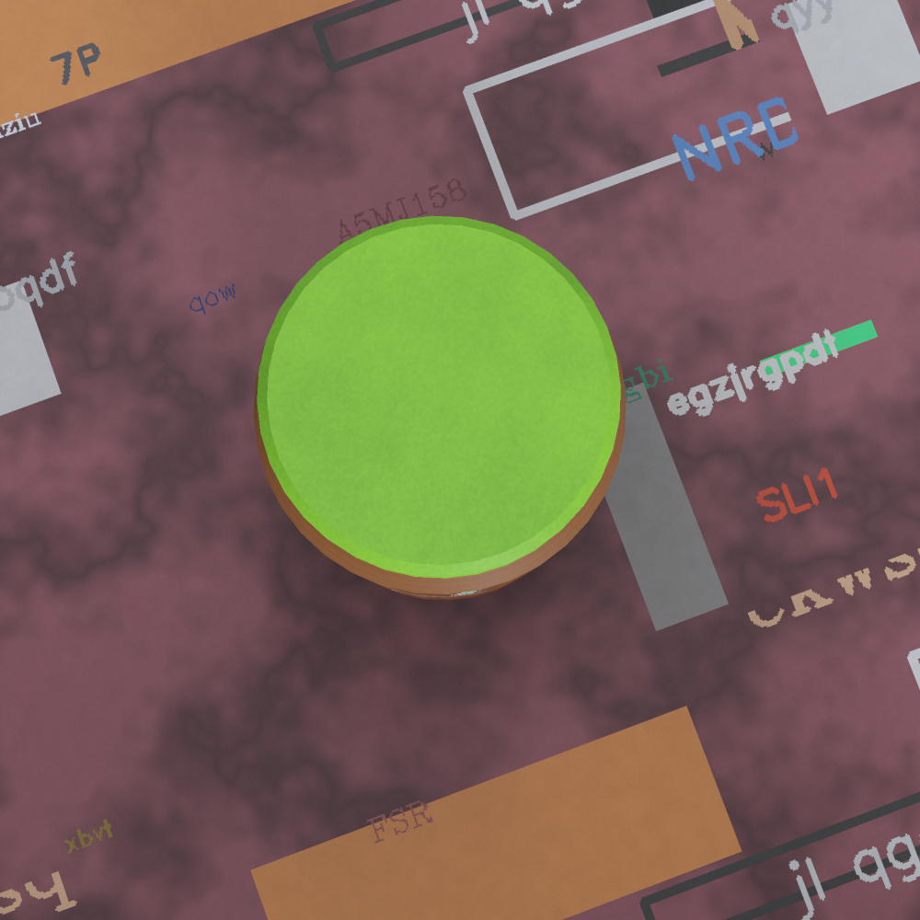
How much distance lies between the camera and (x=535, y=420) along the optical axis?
0.29m

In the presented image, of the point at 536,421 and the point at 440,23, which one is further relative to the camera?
the point at 440,23

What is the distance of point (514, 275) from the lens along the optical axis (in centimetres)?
29.6

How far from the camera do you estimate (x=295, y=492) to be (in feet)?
0.96

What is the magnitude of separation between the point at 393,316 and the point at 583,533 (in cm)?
14.2

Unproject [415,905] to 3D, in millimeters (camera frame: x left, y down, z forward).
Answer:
(11, 112, 414)

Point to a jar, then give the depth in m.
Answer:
(439, 407), 0.293 m

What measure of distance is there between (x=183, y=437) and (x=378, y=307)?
0.14 meters

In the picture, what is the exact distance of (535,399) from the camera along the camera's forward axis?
0.29 m

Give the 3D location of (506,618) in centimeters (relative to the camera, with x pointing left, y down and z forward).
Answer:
(-1.2, 4.1, 42.1)

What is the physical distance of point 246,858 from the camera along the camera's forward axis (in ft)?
1.36

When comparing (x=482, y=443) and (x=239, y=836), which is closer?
(x=482, y=443)

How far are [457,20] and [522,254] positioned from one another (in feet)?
0.53

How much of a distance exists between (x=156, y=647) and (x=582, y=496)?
16.6cm

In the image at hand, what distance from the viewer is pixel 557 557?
0.42 m

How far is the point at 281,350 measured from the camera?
29.4 centimetres

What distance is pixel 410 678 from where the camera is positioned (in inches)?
16.50

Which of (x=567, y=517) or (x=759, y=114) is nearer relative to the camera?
(x=567, y=517)
